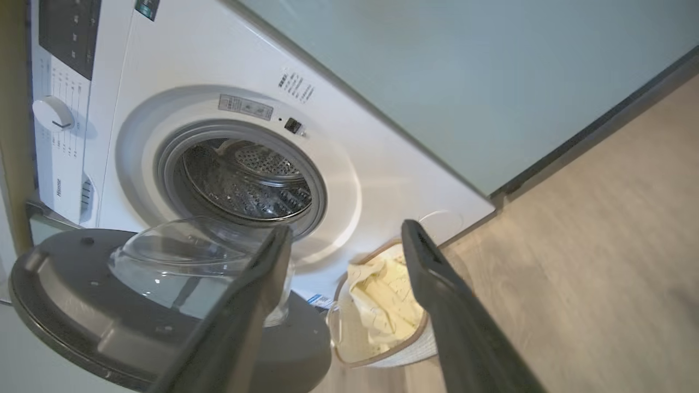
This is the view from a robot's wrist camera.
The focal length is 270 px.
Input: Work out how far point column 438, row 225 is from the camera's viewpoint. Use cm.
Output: Its depth is about 62.1 cm.
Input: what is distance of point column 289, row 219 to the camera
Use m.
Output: Close to 0.640 m.
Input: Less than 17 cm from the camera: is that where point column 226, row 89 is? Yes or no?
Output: No
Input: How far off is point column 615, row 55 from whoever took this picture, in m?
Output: Around 0.370 m.
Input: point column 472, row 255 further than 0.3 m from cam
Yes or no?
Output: Yes
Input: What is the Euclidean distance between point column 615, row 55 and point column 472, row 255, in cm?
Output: About 44.5 cm apart.
